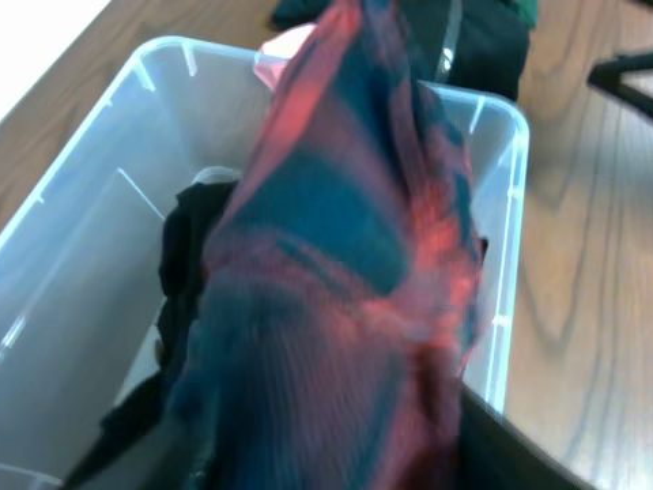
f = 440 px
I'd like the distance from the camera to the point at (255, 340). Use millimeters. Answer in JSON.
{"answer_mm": 83}
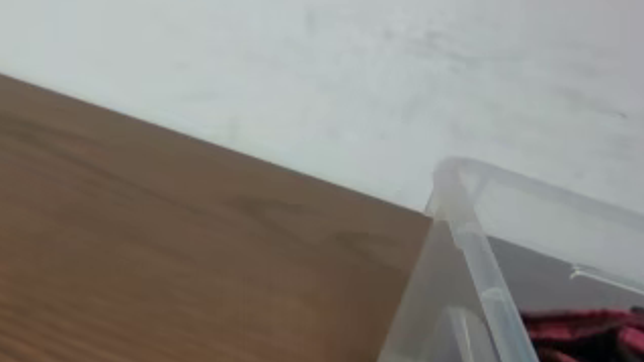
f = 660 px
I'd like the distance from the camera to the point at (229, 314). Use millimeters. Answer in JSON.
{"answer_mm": 399}
